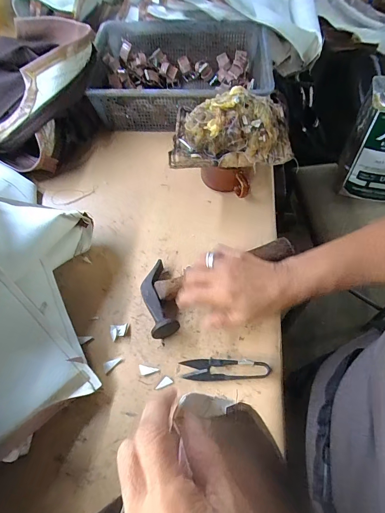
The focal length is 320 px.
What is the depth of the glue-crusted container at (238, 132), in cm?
43.0
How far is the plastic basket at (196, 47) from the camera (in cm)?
58.2
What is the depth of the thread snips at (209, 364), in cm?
35.8
